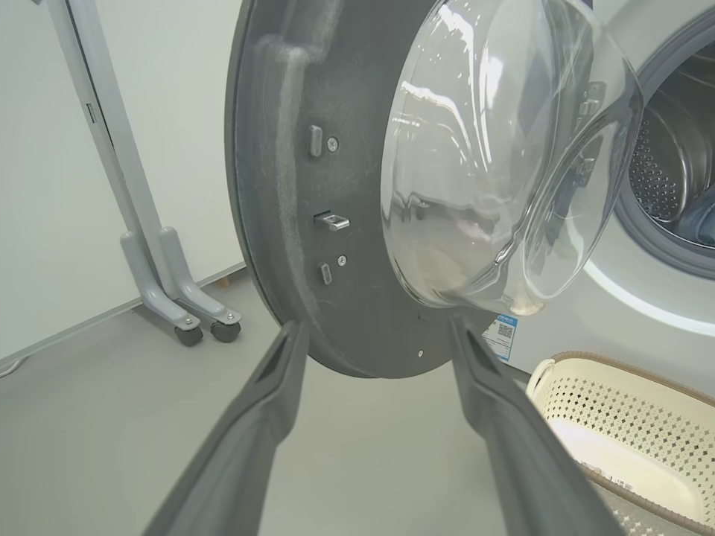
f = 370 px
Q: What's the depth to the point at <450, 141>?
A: 23.8 cm
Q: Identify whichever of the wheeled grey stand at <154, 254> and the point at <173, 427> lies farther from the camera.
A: The wheeled grey stand at <154, 254>
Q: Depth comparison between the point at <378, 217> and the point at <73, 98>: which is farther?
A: The point at <73, 98>
